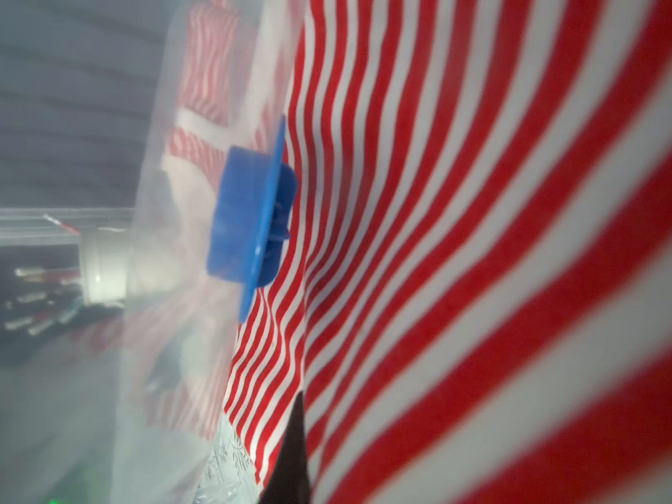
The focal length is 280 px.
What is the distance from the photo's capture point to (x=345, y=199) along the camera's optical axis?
113 millimetres

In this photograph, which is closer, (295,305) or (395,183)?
(395,183)

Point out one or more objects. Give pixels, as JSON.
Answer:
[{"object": "round blue valve cap", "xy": [250, 221]}]

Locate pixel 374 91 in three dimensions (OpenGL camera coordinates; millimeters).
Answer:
(13, 54, -101)

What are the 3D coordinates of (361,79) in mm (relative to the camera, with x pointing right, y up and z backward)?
(9, 60, -104)

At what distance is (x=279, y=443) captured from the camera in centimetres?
12.6

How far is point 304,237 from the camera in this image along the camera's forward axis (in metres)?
0.133

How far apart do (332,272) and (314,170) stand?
45mm

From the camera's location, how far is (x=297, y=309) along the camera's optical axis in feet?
0.432

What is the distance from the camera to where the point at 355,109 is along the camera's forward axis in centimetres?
10.8

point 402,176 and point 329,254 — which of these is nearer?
point 402,176

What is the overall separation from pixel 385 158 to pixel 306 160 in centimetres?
4.5

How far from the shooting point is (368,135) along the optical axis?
104mm

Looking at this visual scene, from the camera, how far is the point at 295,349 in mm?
128

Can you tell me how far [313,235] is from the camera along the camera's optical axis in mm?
128

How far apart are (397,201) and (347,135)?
0.036 meters

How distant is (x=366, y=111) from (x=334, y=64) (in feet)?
0.089

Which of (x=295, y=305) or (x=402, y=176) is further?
(x=295, y=305)
